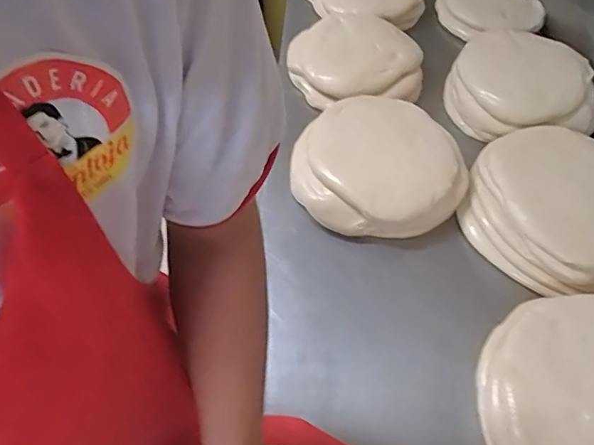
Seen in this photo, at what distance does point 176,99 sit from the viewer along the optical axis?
0.827 feet

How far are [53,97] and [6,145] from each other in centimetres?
2.4

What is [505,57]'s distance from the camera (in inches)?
40.19

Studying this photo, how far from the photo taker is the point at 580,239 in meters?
0.660

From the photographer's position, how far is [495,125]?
907 millimetres

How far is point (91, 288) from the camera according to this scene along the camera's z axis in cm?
27.1

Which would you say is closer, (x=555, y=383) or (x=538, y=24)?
(x=555, y=383)

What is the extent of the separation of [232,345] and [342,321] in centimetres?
27.8

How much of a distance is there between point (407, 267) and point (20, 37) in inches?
25.77

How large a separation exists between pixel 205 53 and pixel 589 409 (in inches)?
22.39

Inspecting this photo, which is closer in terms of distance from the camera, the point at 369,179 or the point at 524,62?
the point at 369,179

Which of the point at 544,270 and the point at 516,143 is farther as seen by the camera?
the point at 516,143

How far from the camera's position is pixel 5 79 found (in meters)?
0.188

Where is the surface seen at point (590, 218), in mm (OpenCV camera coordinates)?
(414, -5, 681)

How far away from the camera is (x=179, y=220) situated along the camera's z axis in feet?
1.123

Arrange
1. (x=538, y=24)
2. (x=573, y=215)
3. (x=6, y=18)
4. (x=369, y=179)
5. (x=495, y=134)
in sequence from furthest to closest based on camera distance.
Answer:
(x=538, y=24) → (x=495, y=134) → (x=369, y=179) → (x=573, y=215) → (x=6, y=18)

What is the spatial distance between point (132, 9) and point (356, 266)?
0.590m

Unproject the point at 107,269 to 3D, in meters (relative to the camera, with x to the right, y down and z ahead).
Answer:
(-0.099, 0.025, 0.283)

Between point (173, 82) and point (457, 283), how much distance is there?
621mm

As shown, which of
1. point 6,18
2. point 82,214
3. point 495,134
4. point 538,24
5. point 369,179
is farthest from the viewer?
point 538,24

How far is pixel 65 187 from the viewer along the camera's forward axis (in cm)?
22.4

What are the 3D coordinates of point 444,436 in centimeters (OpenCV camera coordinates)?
(18.4, 26.6, 62.4)

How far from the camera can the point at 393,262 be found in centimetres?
77.3
